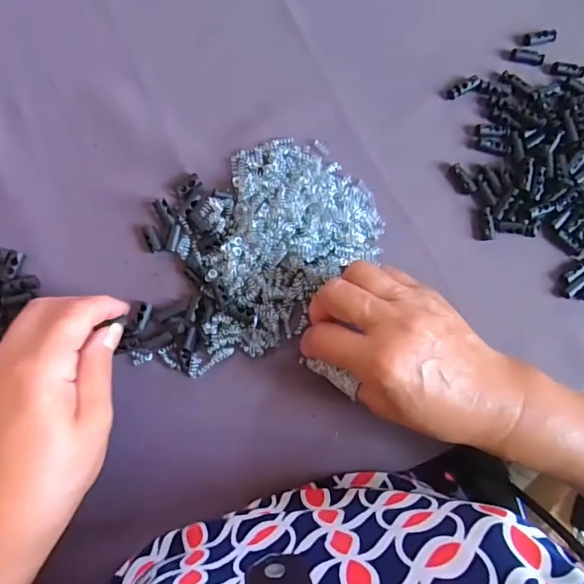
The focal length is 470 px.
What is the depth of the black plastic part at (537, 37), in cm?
36.6
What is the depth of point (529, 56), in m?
0.360
